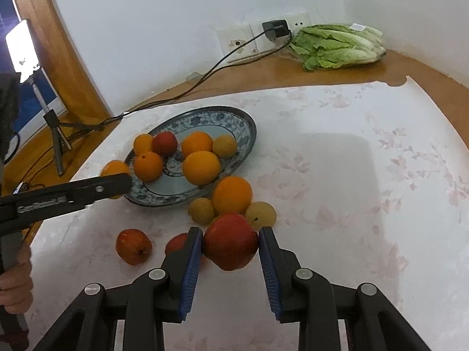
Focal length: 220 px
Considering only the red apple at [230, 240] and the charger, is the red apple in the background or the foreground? the foreground
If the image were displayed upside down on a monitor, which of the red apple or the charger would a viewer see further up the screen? the red apple
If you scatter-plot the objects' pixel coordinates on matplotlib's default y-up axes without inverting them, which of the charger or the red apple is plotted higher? the red apple
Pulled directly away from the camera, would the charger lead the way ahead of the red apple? yes
